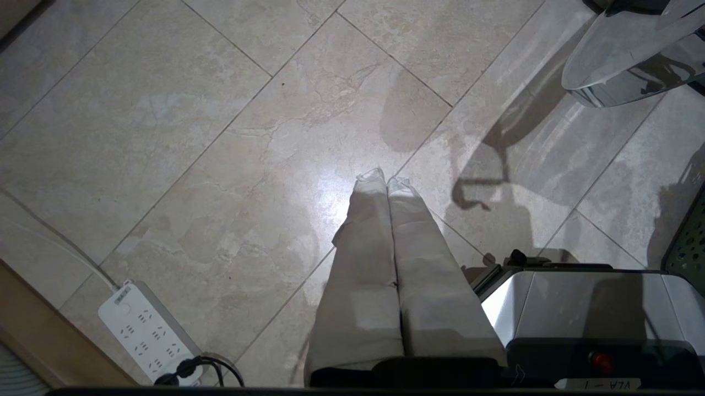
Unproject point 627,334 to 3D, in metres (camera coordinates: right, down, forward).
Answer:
(0.376, 0.183, 0.484)

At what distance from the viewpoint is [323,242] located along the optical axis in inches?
29.00

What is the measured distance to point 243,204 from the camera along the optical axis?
2.427 ft

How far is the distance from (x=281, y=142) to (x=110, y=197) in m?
0.37

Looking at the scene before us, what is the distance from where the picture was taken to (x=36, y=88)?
751mm

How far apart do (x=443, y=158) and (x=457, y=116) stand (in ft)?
0.32

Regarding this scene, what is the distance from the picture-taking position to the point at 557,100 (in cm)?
77.4

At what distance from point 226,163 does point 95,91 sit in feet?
1.05

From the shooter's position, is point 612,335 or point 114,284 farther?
point 114,284

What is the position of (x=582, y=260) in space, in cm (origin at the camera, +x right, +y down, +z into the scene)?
(48.2, 12.4, 74.4)

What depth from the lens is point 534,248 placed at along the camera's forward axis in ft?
2.44

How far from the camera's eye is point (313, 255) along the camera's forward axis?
734 millimetres

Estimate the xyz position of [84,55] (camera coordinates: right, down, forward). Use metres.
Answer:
(-0.576, -0.314, 0.758)

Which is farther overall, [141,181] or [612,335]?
[141,181]

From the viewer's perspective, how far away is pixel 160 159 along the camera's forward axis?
2.441ft

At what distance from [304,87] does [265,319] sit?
494mm

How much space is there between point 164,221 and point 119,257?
118 mm

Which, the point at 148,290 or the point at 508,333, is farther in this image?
the point at 148,290

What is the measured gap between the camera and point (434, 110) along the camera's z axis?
766 mm

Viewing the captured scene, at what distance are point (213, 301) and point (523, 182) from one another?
69.3 centimetres

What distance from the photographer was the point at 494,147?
30.00 inches
